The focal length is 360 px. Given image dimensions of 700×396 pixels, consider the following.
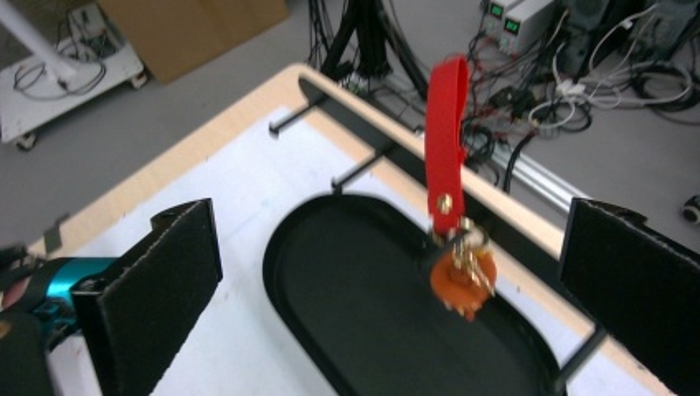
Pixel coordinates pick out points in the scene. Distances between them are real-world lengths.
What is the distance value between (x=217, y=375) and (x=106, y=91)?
6.312 feet

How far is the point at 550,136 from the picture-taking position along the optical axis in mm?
1162

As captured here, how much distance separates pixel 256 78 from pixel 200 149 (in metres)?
1.20

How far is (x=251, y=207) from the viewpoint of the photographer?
1.423ft

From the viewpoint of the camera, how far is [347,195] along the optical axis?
0.39 metres

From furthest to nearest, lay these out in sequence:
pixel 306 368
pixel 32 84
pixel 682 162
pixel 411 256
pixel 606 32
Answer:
1. pixel 32 84
2. pixel 606 32
3. pixel 682 162
4. pixel 411 256
5. pixel 306 368

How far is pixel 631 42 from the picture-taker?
1235mm

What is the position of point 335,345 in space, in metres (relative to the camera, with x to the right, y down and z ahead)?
(-0.013, 0.137, 0.330)

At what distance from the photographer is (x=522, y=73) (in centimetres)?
131.3

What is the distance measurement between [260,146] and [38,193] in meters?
1.50

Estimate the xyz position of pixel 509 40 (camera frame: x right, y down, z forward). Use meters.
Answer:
(0.607, -0.598, 1.357)

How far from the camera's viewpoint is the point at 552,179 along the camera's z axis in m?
1.08

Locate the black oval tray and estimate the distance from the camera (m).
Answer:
(364,304), 0.346 m

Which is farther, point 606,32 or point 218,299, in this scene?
point 606,32

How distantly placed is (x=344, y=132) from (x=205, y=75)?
1468 mm

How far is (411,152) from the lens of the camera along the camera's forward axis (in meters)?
0.19

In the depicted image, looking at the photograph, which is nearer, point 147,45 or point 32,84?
point 147,45

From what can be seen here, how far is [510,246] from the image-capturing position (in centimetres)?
16.5

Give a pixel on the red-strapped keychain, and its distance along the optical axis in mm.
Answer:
(449, 205), 172 mm
